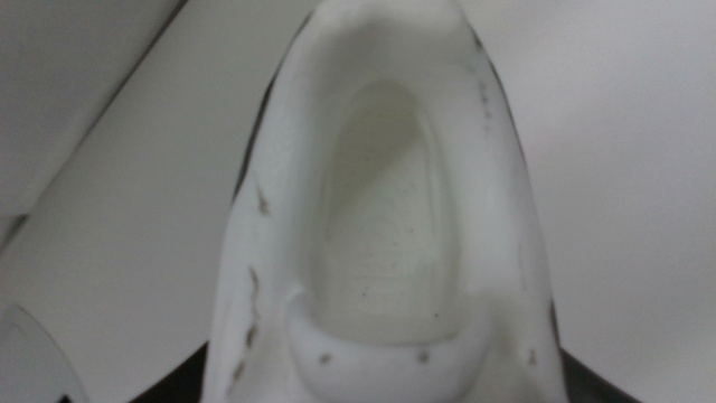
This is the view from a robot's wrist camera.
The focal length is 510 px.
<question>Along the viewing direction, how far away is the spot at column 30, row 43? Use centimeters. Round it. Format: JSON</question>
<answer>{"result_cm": 33}</answer>
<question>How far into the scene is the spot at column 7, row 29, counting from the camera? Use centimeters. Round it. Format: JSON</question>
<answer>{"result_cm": 31}</answer>
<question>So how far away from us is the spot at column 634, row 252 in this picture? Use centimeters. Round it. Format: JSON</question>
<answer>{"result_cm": 27}</answer>
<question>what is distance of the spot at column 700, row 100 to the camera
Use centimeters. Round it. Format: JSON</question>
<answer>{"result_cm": 27}</answer>
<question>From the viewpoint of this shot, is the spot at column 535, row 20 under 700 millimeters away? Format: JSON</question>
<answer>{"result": true}</answer>
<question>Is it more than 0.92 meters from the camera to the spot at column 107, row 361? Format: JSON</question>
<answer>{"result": false}</answer>
